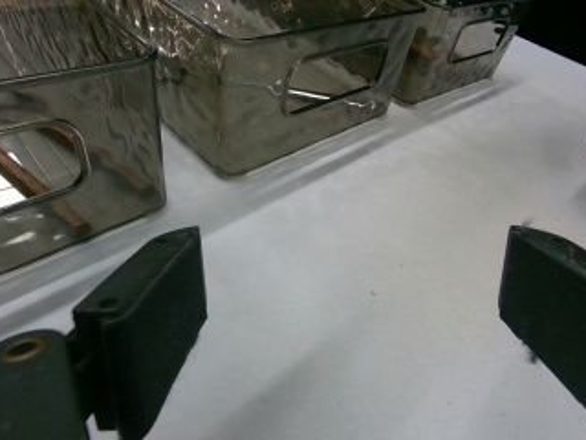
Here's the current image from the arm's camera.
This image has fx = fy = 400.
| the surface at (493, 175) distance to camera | 0.262 metres |
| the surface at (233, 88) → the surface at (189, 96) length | 0.035 metres |
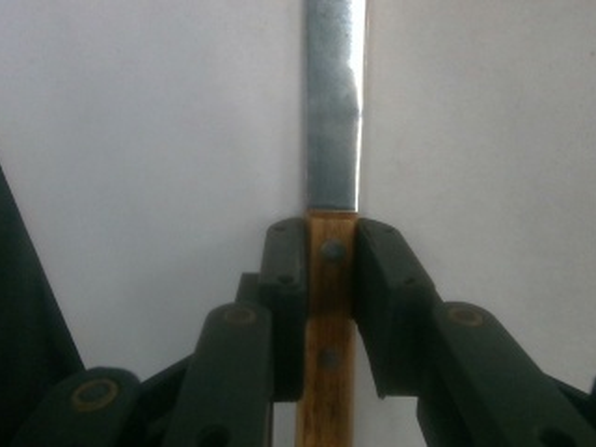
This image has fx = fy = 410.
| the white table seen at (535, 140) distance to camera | 0.107 metres |
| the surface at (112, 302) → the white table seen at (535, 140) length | 0.122 metres |
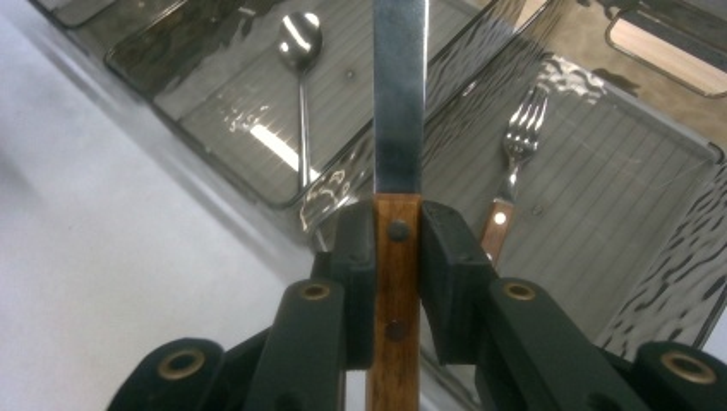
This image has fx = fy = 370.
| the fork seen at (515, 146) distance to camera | 0.272 metres |
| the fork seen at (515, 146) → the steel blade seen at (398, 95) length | 0.215 metres |
